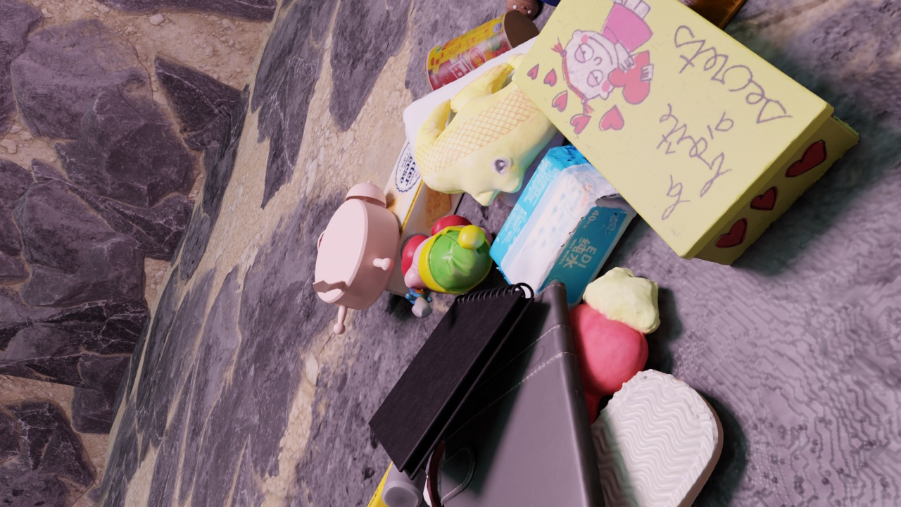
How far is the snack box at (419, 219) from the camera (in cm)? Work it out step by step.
Edge pixels: (406, 140), (399, 295)
Physical size ≈ 19.7 cm
Size in pixels = sqrt((406 - 399)^2 + (295 - 140)^2) = 155 px
Focal length ≈ 650 px
Distance from the camera = focal length * physical size / size in pixels = 650 * 19.7 / 155 = 82.6 cm
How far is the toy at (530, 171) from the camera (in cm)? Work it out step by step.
Edge pixels: (564, 137), (499, 206)
Physical size ≈ 9.4 cm
Size in pixels = sqrt((564 - 499)^2 + (206 - 137)^2) = 95 px
Distance from the camera = focal length * physical size / size in pixels = 650 * 9.4 / 95 = 64.3 cm
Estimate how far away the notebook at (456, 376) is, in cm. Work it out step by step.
Edge pixels: (522, 283), (399, 471)
Physical size ≈ 20.3 cm
Size in pixels = sqrt((522 - 399)^2 + (471 - 283)^2) = 225 px
Distance from the camera = focal length * physical size / size in pixels = 650 * 20.3 / 225 = 58.6 cm
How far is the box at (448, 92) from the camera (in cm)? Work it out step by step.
Edge pixels: (412, 151), (535, 38)
Physical size ≈ 17.8 cm
Size in pixels = sqrt((535 - 412)^2 + (151 - 38)^2) = 167 px
Distance from the camera = focal length * physical size / size in pixels = 650 * 17.8 / 167 = 69.3 cm
